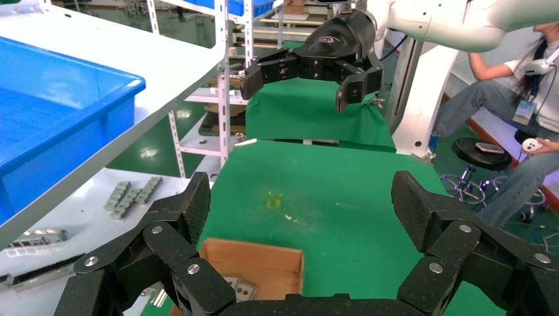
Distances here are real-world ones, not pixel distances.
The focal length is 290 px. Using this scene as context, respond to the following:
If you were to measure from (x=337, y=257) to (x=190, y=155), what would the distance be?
197.4cm

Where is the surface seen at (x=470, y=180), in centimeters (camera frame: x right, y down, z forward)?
(151.6, 15.2, 226.1)

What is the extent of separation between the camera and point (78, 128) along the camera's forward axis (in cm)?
28.3

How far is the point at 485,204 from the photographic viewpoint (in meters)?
2.029

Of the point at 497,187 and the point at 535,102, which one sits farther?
the point at 497,187

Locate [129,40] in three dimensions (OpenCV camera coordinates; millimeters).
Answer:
(-365, -294, 689)

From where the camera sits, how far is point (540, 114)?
1.684m

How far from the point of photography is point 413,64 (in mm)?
1823

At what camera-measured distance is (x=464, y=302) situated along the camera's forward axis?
506 mm

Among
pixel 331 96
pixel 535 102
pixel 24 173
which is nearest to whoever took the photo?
pixel 24 173

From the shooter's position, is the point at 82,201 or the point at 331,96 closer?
the point at 82,201

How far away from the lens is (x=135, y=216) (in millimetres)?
778

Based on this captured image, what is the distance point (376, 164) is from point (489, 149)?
164.1cm

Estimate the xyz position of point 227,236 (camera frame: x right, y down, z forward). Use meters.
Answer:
(-0.112, 0.159, 0.606)

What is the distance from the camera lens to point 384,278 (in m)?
0.546

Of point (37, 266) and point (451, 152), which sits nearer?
point (37, 266)

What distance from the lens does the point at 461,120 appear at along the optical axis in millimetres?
2162

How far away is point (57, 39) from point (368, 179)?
83.6cm

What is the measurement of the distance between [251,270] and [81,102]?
387 mm

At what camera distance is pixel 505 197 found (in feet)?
5.682

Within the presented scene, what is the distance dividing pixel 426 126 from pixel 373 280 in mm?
1755

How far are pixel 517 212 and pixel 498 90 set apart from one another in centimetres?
95.2

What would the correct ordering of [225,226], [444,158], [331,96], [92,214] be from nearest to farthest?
[225,226] < [92,214] < [331,96] < [444,158]
